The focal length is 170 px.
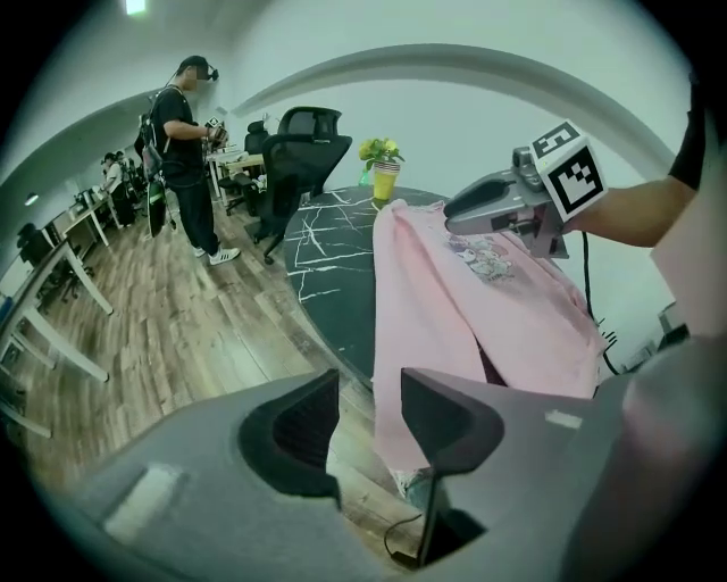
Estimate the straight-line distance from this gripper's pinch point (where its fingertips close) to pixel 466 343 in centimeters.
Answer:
10.2

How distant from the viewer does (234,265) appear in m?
1.199

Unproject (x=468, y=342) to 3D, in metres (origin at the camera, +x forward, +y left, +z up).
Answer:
(0.155, -0.103, -0.057)

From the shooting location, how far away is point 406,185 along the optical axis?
1.019m

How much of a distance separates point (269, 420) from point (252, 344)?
98.5cm

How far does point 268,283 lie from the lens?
1.117m

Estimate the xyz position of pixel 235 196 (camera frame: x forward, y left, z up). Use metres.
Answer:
(2.055, 1.987, 1.379)

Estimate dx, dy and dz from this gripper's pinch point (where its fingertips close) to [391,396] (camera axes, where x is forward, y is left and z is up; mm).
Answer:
(17, -12, -37)

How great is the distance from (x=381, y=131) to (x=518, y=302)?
4.164ft

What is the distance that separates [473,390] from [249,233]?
1.987 meters

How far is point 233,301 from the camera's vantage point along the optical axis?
96.6 cm

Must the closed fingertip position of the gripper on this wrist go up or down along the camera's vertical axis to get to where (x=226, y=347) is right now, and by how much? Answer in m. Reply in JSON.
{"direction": "down", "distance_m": 0.280}

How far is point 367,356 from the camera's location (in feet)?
0.472

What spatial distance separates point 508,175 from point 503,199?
54 mm

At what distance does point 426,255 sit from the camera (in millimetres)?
246

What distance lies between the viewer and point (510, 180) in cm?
15.7

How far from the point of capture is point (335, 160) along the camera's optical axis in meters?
0.908

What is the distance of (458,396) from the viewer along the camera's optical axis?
2.67 inches

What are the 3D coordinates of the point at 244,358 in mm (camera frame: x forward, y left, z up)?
(746, 634, -375)

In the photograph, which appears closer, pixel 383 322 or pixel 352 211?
pixel 383 322

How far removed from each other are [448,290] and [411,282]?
0.047 metres

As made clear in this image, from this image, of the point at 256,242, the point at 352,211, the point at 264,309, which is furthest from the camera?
the point at 256,242

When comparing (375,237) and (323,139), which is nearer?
(375,237)

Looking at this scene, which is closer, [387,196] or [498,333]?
[498,333]

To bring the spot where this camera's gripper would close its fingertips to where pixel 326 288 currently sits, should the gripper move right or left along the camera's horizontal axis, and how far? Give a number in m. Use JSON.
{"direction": "left", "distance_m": 0.054}

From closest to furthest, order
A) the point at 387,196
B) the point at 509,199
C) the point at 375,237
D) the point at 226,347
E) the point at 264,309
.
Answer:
the point at 509,199 < the point at 375,237 < the point at 387,196 < the point at 226,347 < the point at 264,309

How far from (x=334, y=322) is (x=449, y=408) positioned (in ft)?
0.402
